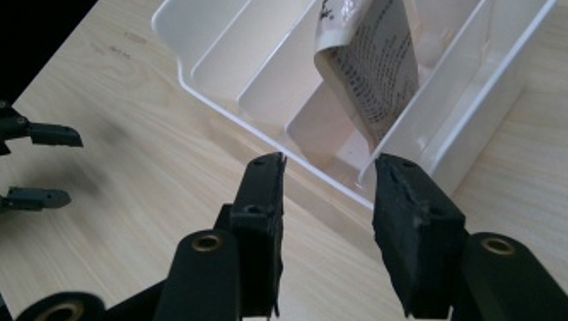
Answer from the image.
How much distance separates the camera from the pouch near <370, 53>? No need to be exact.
Somewhere near 17cm.
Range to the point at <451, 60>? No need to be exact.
Estimated at 20cm.
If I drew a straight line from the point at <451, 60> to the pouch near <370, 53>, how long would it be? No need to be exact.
6cm
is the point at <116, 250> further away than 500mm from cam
no
